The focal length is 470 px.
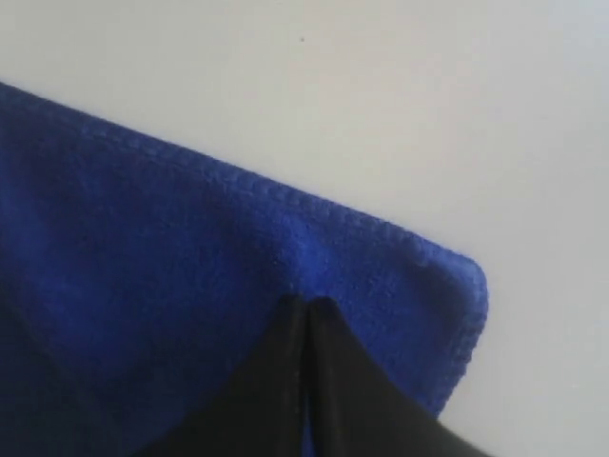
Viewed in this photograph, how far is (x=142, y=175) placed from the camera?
0.425 feet

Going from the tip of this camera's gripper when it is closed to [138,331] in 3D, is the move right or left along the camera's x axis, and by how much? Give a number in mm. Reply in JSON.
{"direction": "left", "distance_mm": 48}

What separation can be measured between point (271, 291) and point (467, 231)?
6.0cm

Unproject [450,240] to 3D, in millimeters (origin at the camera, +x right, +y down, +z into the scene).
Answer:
(43, 9, 139)

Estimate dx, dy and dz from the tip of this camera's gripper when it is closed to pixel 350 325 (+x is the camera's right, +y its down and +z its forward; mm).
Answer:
(12, -1, 13)

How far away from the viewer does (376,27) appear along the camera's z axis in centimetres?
13.1

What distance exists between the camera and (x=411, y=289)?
0.135 metres

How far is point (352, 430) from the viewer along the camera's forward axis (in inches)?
2.53

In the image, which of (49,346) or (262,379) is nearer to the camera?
(262,379)

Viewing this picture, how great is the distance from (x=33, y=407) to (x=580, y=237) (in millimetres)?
166

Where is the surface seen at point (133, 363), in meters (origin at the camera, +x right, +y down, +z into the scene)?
(-0.048, 0.044, 0.134)

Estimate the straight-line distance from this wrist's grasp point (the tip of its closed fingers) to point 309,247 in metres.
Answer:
0.026

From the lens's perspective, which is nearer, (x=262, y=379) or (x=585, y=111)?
(x=262, y=379)

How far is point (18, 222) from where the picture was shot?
0.421ft

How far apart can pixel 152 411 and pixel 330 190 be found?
0.267 feet

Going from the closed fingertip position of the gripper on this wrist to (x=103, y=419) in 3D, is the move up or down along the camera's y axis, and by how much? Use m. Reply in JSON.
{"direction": "down", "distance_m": 0.026}

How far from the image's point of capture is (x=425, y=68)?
0.133 m

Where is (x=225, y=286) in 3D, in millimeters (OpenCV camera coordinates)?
(-22, 22, 133)

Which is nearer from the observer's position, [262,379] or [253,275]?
[262,379]

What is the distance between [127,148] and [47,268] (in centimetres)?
4.0

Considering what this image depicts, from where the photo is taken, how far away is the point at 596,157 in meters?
0.138

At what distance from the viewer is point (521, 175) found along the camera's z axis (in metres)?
0.137

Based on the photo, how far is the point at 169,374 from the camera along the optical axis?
0.135m

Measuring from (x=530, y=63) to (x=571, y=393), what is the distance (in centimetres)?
10.1

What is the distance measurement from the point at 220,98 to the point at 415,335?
8.8 cm
